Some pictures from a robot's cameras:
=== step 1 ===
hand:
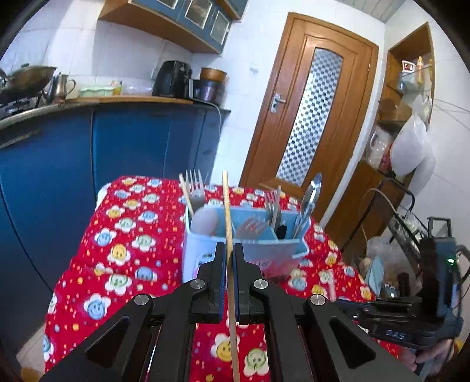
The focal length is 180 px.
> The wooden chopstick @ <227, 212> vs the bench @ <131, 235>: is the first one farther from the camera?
No.
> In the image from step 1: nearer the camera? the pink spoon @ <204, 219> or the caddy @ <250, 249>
The pink spoon.
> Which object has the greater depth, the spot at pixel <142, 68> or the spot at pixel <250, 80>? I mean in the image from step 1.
The spot at pixel <250, 80>.
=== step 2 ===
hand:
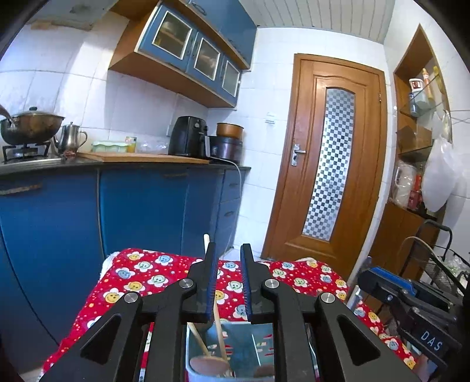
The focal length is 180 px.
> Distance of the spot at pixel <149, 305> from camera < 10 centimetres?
Yes.
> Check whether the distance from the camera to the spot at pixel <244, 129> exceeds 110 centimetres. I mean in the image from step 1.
Yes.
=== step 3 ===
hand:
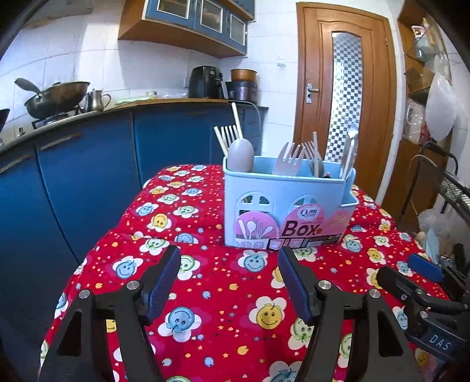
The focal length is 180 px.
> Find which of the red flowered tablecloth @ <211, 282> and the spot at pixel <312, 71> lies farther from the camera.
The spot at pixel <312, 71>.
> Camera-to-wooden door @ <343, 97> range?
~106.8 centimetres.
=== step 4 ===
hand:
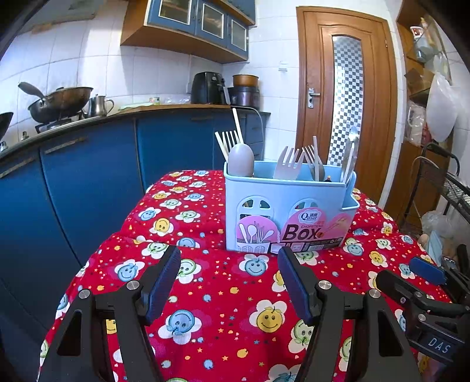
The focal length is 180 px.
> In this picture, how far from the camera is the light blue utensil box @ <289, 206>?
~19.9 centimetres.
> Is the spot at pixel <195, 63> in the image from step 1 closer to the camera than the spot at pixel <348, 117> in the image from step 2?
No.
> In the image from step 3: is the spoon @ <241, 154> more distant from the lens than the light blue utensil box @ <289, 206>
No.
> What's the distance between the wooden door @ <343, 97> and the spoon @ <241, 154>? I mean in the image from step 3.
~148.9 centimetres.
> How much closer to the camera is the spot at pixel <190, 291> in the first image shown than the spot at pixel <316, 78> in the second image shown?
109.1 centimetres.
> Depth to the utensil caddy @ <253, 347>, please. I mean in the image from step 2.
~14.0 centimetres.
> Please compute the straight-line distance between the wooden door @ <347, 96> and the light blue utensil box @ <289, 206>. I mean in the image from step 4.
~148.2 centimetres.
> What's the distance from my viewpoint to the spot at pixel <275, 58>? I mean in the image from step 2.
~127.5 centimetres.
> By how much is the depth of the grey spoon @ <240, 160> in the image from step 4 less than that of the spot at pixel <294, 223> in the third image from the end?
127.3 centimetres.
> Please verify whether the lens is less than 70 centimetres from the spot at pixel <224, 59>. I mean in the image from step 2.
No.
